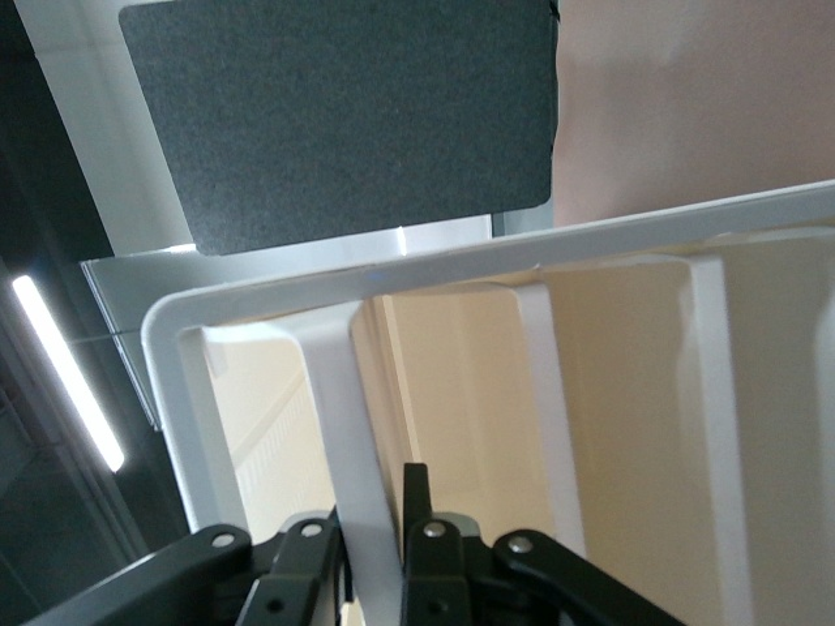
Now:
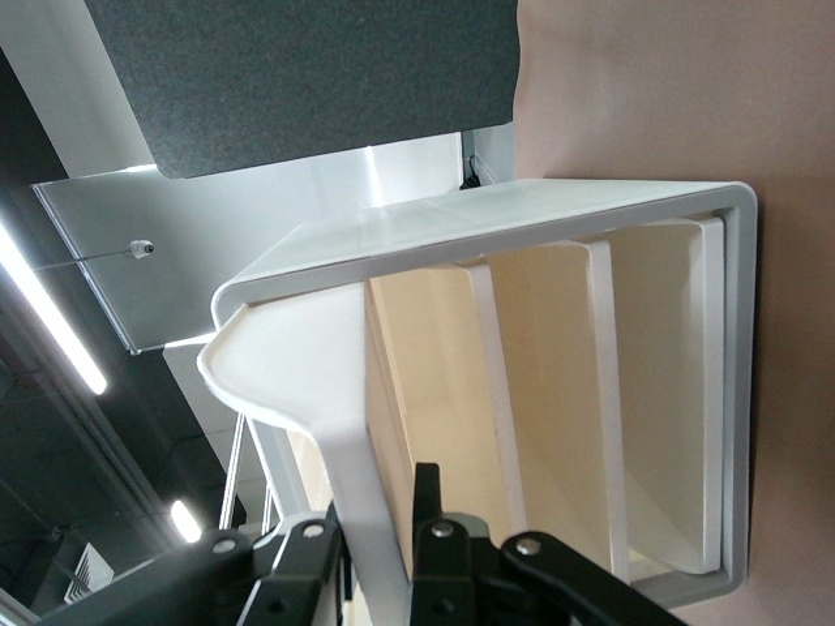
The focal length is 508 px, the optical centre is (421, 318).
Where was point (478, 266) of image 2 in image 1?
[530, 286]
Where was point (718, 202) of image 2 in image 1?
out of view
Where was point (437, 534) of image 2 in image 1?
on the gripper
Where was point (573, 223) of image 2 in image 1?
[671, 223]
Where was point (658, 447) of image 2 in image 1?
[784, 569]
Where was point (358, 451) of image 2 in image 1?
moved
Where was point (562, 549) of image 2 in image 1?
on the gripper
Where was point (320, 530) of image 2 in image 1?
on the gripper
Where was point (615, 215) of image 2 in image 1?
[732, 213]
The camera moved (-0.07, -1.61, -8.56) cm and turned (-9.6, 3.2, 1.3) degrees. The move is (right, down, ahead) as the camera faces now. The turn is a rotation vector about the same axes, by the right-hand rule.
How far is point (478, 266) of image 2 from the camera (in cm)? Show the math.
In image 1: (530, 286)
Lens distortion: small
Without the rotation = (530, 286) rotated by (9.6, -3.2, -1.3) degrees = (501, 197)
Parallax in y = 197 - 266 = -69 px
Pixels from centre = 197 - 318 = -121 px
Depth = (focal length * move down - pixels from centre * move ahead) / parallax = (508 * (-1.61) - (-121) * (-8.56)) / (-69) = (-817.88 - 1035.76) / (-69) = -1853.64 / (-69) = 26.9 cm
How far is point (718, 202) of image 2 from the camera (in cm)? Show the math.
In image 1: out of view, so can't triangulate
Depth by eye: about 26.5 cm
